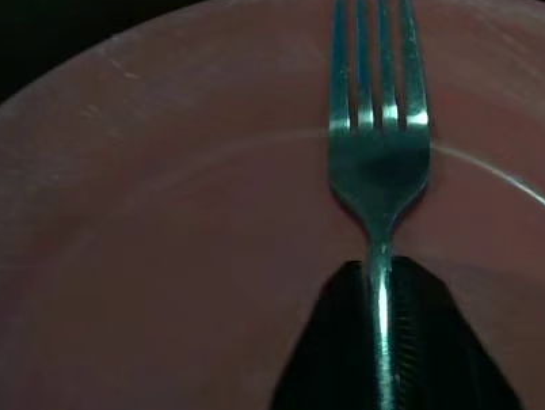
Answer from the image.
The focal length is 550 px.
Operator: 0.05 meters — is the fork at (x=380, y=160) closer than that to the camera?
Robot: no
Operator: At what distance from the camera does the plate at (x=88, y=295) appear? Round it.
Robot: 0.12 meters
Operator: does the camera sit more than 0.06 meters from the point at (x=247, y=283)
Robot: yes
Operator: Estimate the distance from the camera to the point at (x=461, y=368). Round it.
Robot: 0.07 meters
